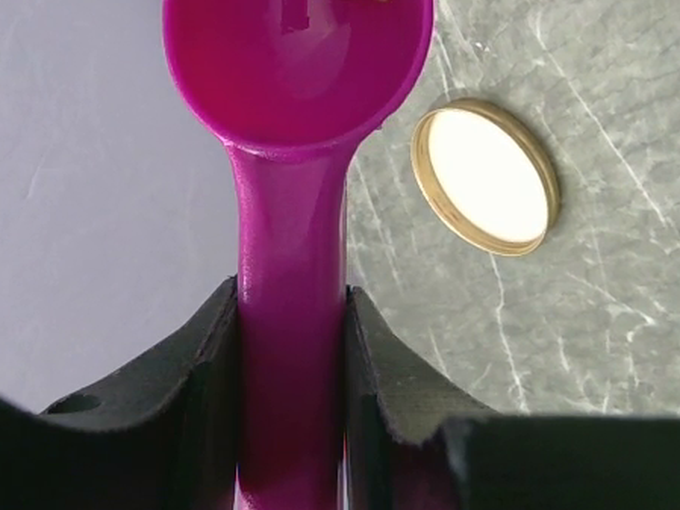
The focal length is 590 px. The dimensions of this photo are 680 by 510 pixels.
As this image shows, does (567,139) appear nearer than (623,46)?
No

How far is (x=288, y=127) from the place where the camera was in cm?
11.1

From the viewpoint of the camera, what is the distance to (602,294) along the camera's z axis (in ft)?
0.955

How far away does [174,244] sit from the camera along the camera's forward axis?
494mm

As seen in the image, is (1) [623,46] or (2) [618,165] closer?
(1) [623,46]

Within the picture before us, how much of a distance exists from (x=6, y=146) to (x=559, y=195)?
39.9 cm

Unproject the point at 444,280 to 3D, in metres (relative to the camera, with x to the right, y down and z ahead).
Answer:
(0.069, 0.017, 0.398)

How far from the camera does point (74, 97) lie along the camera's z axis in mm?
464

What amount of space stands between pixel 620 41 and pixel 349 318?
6.29 inches

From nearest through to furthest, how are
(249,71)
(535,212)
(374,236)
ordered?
(249,71)
(535,212)
(374,236)

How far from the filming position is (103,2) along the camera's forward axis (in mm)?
477

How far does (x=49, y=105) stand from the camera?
1.497ft

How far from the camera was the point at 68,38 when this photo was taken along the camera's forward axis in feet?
1.523

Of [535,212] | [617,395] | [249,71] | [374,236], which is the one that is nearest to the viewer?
[249,71]

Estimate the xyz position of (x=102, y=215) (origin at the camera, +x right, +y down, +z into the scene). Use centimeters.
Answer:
(-19.1, -3.2, 47.0)

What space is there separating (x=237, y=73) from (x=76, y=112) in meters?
0.411

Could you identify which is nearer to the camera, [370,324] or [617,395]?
[370,324]

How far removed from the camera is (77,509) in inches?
1.95

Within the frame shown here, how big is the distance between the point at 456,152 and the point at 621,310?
4.38 inches

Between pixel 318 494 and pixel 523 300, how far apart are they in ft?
0.802

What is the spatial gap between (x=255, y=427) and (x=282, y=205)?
1.83 inches

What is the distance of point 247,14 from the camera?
0.107 meters

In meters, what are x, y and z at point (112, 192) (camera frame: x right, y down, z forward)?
(-0.185, -0.051, 0.474)
